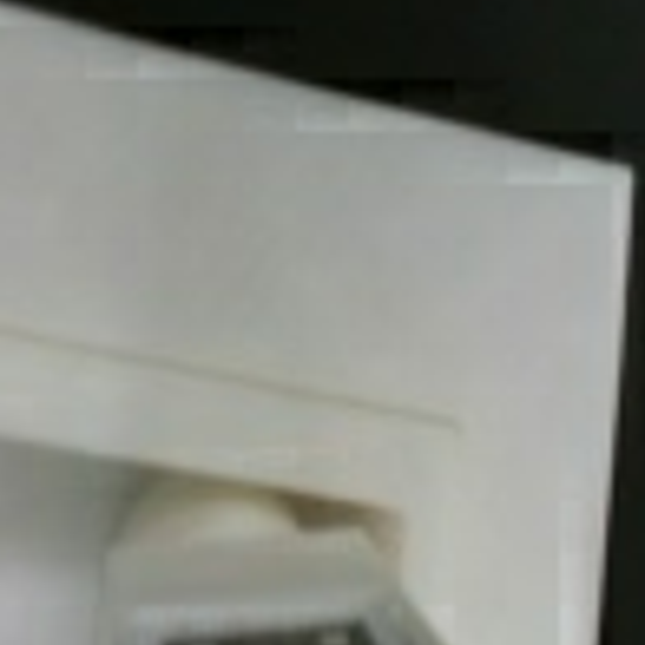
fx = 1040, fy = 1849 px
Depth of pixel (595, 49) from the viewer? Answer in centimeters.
16.1 centimetres

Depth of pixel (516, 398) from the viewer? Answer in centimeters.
13.0 centimetres

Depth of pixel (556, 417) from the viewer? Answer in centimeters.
13.2 centimetres

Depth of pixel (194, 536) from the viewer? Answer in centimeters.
13.0 centimetres

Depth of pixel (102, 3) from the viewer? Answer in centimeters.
14.5 centimetres

